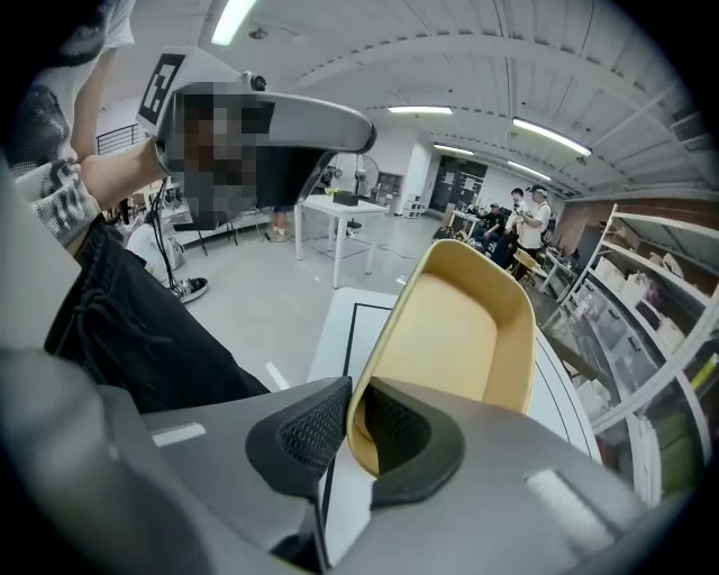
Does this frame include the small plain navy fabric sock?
no
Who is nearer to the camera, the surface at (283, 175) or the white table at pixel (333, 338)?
the surface at (283, 175)
